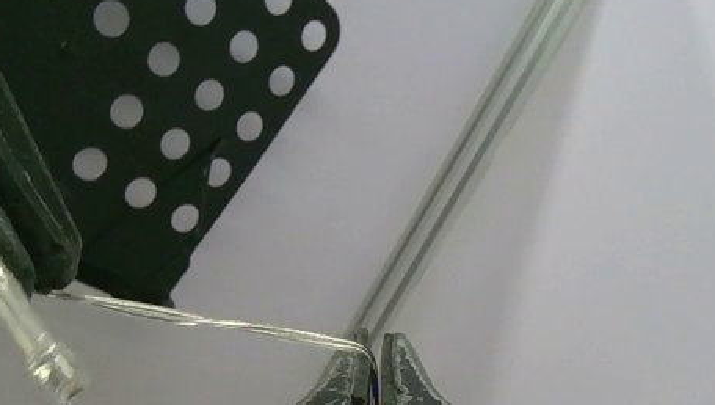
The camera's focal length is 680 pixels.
1. Which is further into the scene, the point at (x=356, y=118) or the point at (x=22, y=44)?
The farther one is the point at (x=356, y=118).
2. Which is further into the scene, the point at (x=47, y=154) or the point at (x=199, y=182)?
The farther one is the point at (x=199, y=182).
3. Which is further into the scene, the point at (x=192, y=209) or the point at (x=220, y=305)?
The farther one is the point at (x=220, y=305).
4. distance camera the point at (x=689, y=372)
Close to 46.1 cm.
5. Estimate the distance that separates the point at (x=220, y=305) and the point at (x=47, y=154).
Roughly 26.5 cm.
